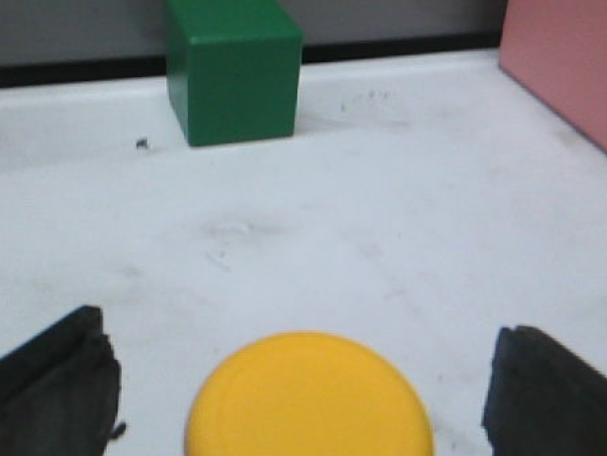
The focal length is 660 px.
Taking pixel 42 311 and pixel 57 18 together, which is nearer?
pixel 42 311

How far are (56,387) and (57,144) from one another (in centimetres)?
21.0

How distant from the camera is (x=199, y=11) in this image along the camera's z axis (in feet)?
0.91

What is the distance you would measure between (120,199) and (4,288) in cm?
5.7

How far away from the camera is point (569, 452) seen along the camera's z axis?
9.0 cm

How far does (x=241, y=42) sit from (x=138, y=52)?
89 millimetres

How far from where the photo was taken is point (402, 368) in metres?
0.21

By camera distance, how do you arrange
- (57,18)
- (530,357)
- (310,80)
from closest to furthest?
(530,357) → (57,18) → (310,80)

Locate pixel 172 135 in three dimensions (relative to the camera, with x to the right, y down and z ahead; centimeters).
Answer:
(-5.8, -4.1, 29.5)

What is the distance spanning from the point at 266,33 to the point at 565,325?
0.16m

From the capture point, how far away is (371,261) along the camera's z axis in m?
0.24

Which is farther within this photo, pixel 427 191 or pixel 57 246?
pixel 427 191

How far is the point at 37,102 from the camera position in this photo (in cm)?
30.5

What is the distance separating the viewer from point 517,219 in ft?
0.89

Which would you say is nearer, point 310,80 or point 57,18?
point 57,18

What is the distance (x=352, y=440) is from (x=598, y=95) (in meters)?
0.26

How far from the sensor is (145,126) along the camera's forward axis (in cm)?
29.8

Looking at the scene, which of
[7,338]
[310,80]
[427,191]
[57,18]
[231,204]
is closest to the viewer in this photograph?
[7,338]

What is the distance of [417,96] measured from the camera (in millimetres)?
345

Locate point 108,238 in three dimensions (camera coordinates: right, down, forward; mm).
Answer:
(-70, 4, 240)

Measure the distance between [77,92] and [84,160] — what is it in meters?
0.06

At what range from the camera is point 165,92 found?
323 millimetres

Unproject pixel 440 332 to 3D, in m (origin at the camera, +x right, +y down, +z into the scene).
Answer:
(0.045, 0.035, 0.220)
